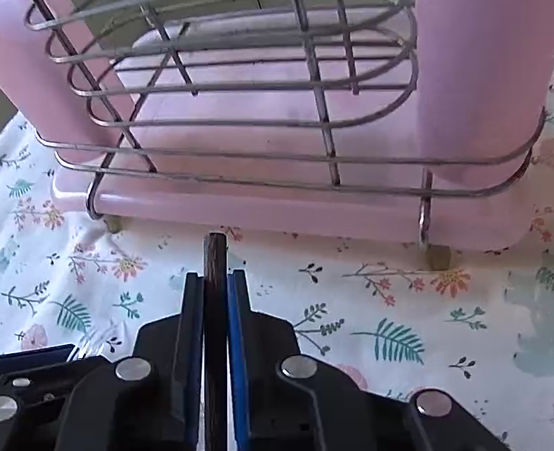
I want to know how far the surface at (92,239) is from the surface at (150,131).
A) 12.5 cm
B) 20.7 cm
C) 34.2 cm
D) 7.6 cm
D
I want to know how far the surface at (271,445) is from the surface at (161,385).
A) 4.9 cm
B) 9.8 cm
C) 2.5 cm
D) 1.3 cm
C
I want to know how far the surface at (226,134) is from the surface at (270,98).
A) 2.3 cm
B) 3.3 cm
B
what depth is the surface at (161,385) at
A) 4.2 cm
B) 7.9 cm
B
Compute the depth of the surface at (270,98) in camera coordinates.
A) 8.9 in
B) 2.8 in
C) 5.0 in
A
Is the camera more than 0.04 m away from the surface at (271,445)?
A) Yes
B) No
A
